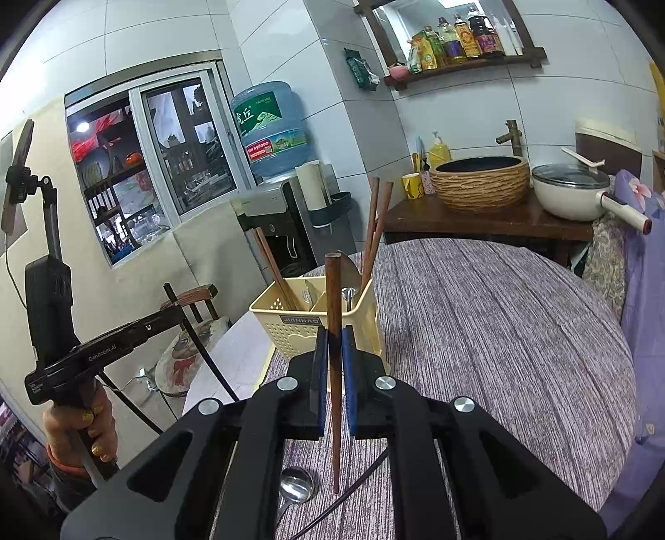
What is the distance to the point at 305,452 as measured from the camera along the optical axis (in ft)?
0.831

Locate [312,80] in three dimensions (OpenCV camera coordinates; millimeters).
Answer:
(-81, -747, 817)

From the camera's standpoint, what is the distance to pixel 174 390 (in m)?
0.576

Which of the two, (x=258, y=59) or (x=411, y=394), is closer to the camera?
(x=411, y=394)

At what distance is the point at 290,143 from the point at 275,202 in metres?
0.242

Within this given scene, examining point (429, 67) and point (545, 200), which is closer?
point (545, 200)

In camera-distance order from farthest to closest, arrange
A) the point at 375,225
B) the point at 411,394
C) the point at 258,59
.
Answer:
the point at 258,59
the point at 375,225
the point at 411,394

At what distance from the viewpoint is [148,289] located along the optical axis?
81.7 centimetres

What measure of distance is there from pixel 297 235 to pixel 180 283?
529 millimetres

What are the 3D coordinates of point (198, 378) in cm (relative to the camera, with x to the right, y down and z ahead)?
(-27.2, 22.2, 42.9)

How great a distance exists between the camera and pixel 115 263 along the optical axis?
76.3 cm

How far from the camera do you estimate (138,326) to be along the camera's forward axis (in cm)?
16.2

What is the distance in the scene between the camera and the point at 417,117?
1.008m

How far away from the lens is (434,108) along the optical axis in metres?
0.931

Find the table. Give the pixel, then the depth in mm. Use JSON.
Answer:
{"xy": [498, 332], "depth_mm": 318}

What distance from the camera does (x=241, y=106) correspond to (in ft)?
2.594

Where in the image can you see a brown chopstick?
(333, 353)

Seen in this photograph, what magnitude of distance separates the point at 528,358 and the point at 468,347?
0.094m

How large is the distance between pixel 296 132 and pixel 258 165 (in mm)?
199
